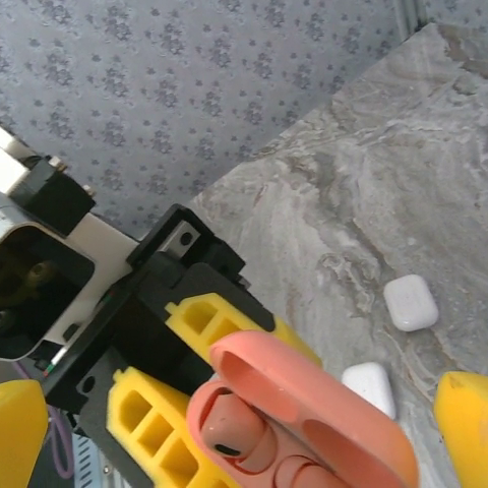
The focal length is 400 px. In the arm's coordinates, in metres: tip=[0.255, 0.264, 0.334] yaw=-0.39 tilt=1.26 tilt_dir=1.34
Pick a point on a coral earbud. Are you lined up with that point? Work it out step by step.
Coral earbud: at (236, 432)
Going straight down, the gripper lands at: (264, 414)
Error right in the picture ≈ -0.008 m
Error up in the picture ≈ -0.003 m
Picture right, in the arm's axes = (cos(yaw), sin(yaw)) = (cos(-0.39), sin(-0.39)) = (0.925, -0.380)
Picture up, in the arm's axes = (-sin(yaw), cos(yaw)) = (0.380, 0.925)
Move = error right × picture right + error up × picture up = -0.008 × (0.925, -0.380) + (-0.003) × (0.380, 0.925) = (-0.009, 0.000) m
New position = tip + move = (0.255, 0.264) + (-0.009, 0.000) = (0.246, 0.264) m
Length of the move = √((-0.009)² + 0.000²) = 0.009 m
Lined up (within 0.02 m)? 0.009 < 0.02, so yes
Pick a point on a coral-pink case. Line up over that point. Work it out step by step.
Coral-pink case: at (338, 429)
Going straight down, the gripper lands at: (264, 414)
Error right in the picture ≈ 0.018 m
Error up in the picture ≈ -0.007 m
Picture right, in the arm's axes = (cos(yaw), sin(yaw)) = (cos(-0.39), sin(-0.39)) = (0.925, -0.380)
Picture up, in the arm's axes = (-sin(yaw), cos(yaw)) = (0.380, 0.925)
Move = error right × picture right + error up × picture up = 0.018 × (0.925, -0.380) + (-0.007) × (0.380, 0.925) = (0.014, -0.013) m
New position = tip + move = (0.255, 0.264) + (0.014, -0.013) = (0.269, 0.251) m
Length of the move = √(0.014² + (-0.013)²) = 0.019 m
Lined up to begin with (within 0.02 m)? 0.019 < 0.02, so yes
